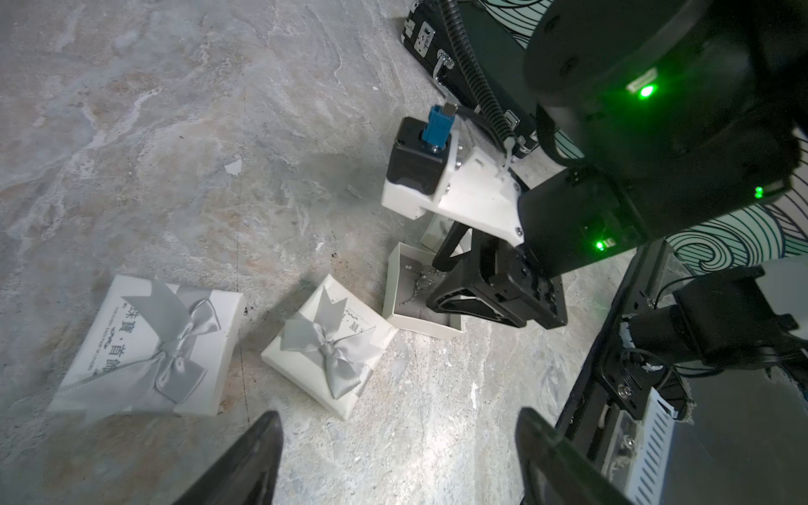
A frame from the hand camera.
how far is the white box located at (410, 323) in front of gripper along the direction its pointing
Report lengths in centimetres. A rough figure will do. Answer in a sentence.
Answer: Ignoring sideways offset, the white box located at (410, 323) is ahead of the fingertips along the approach axis by 15 cm.
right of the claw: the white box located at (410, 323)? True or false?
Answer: true
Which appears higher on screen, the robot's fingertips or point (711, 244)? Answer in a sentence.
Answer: In the shot, point (711, 244) appears higher than the robot's fingertips.
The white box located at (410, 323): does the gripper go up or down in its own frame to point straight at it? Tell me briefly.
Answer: Move down.
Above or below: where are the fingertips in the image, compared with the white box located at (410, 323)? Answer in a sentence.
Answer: The fingertips appear below the white box located at (410, 323) in the image.
